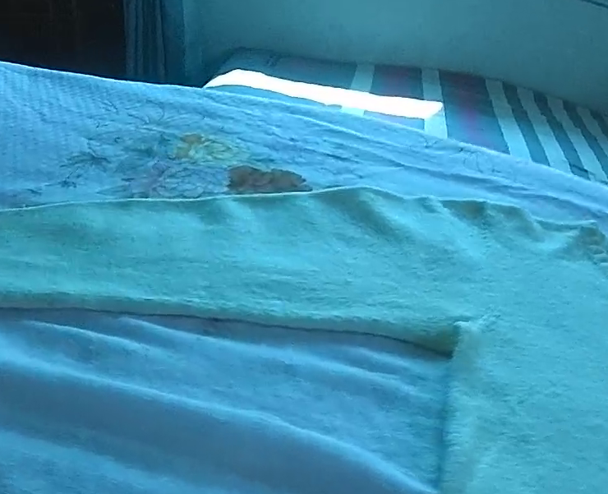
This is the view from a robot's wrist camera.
Q: I'd like the distance from the camera to the surface at (237, 330). [feet]
A: ~1.0 feet
Q: How far is the surface at (527, 371) from me, looking through this camera, in feet?
A: ~1.0 feet
Q: From this vantage point, how far off is the surface at (235, 181), in feet?
A: ~1.4 feet
Q: Work out which of the surface at (395, 88) and the surface at (31, 18) is closer to the camera.
A: the surface at (395, 88)
Q: What's the camera's distance to the surface at (552, 48), in feet?
A: ~6.2 feet
